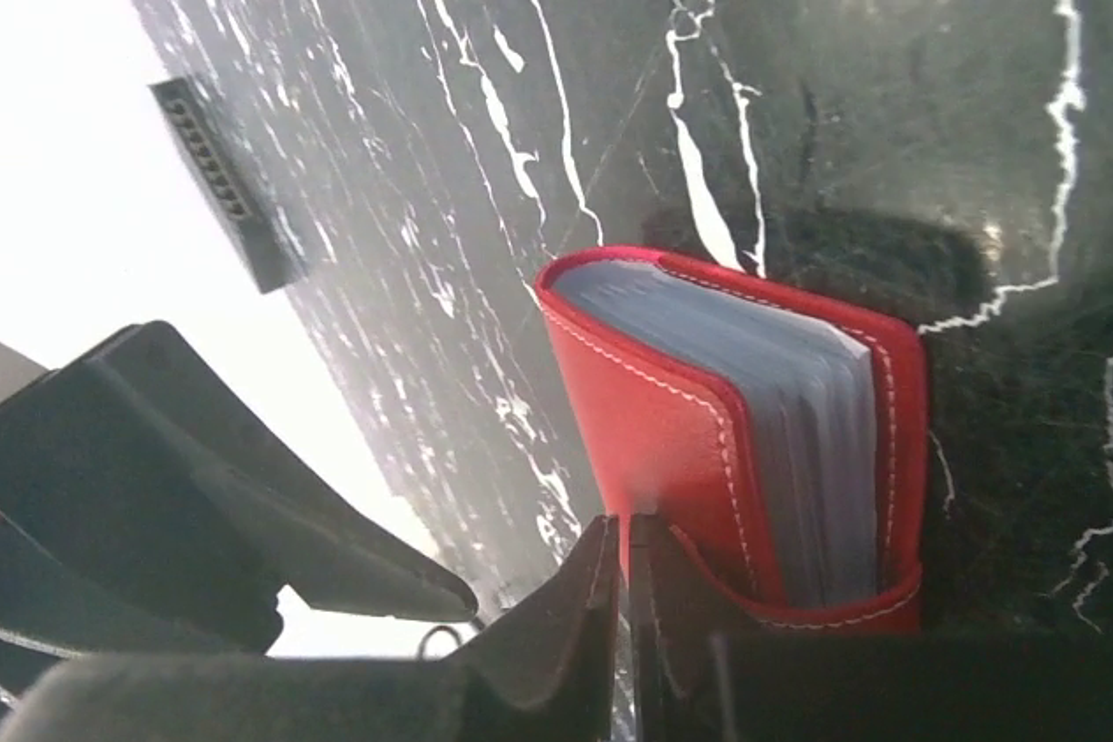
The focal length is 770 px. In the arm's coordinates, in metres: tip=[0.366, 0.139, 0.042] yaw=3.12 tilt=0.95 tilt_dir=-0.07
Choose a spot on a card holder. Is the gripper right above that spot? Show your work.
Card holder: at (680, 415)
Going straight down, the gripper lands at: (631, 499)
Offset right in the picture ≈ 0.013 m
Offset up in the picture ≈ 0.037 m
Picture right, in the arm's axes = (cos(yaw), sin(yaw)) = (cos(3.12), sin(3.12)) = (-1.000, 0.022)
Picture up, in the arm's axes = (-sin(yaw), cos(yaw)) = (-0.022, -1.000)
Move = offset right · picture right + offset up · picture up = 0.013 · (-1.000, 0.022) + 0.037 · (-0.022, -1.000) = (-0.014, -0.037) m
Target = tip + move = (0.366, 0.139) + (-0.014, -0.037) = (0.352, 0.102) m
Distance to move = √((-0.014)² + (-0.037)²) = 0.040 m
Lined up (within 0.02 m)? 0.040 ≥ 0.02, so no
